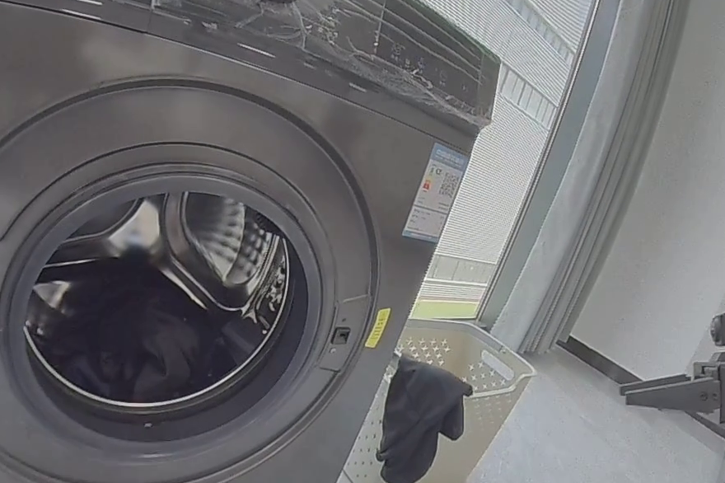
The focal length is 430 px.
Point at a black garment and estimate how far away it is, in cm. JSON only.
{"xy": [420, 418], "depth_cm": 70.4}
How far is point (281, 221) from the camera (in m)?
0.393
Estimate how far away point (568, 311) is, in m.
2.107
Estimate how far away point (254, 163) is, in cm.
36.2
